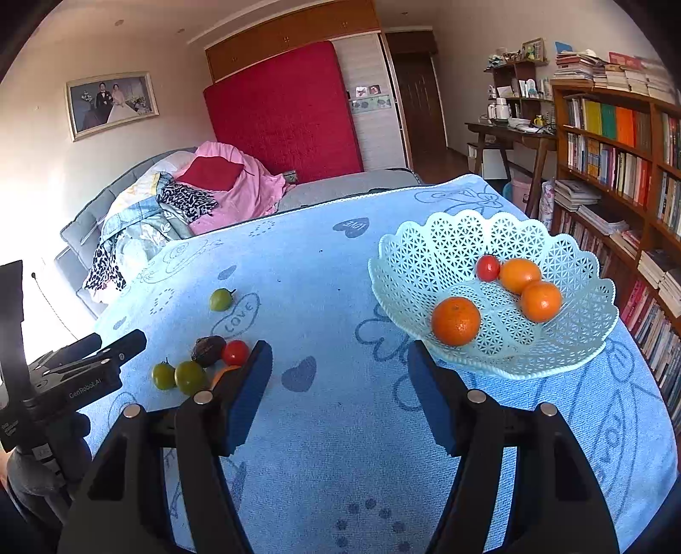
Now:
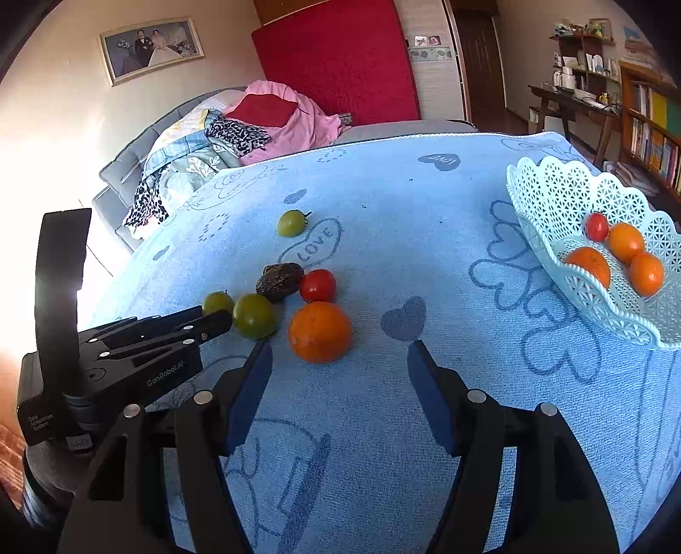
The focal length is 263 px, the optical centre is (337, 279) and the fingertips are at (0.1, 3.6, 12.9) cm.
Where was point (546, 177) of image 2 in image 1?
[433, 234]
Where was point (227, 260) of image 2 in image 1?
[172, 332]
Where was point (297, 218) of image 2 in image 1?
[224, 296]
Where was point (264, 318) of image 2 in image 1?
[197, 380]
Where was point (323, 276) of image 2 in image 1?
[239, 345]
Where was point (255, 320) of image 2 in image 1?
[191, 381]
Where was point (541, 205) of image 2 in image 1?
[426, 261]
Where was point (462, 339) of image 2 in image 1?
[343, 387]
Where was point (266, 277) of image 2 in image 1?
[197, 348]
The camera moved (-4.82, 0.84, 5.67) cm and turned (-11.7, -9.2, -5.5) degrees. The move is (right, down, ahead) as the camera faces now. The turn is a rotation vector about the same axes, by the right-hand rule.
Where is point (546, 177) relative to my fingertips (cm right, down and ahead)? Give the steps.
In image 1: (433, 234)
Lens distortion: too large to triangulate
Depth by eye ~ 17.3 cm
Right of the camera ~ 19.7 cm
Down from the camera ~ -9.5 cm
From the fingertips = (right, down, depth) - fingertips = (19.7, -9.5, 17.3) - (0.1, 3.6, 12.9) = (19.6, -13.1, 4.4) cm
Is that point where the fingertips would close? no
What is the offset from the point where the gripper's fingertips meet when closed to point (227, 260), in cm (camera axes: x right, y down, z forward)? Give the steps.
In image 1: (172, 332)
Lens distortion: too large to triangulate
Depth by eye ~ 27.8 cm
Right of the camera ~ -12.4 cm
Down from the camera ~ -2.2 cm
From the fingertips = (right, down, depth) - fingertips = (-12.4, -2.2, 27.8) - (0.1, 3.6, 12.9) = (-12.5, -5.8, 14.9) cm
Is that point where the fingertips would close? no
